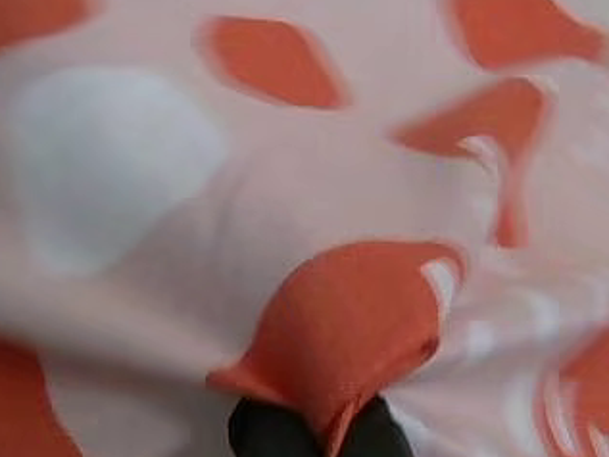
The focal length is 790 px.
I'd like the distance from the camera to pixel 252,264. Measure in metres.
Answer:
0.104 metres
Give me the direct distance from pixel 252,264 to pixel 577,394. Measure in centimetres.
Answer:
7.5 centimetres
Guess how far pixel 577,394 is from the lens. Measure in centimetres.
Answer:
14.5 centimetres
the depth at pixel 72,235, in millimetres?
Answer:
108 millimetres
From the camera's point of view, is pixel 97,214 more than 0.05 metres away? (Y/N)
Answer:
Y
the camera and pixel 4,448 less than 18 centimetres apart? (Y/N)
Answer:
Y
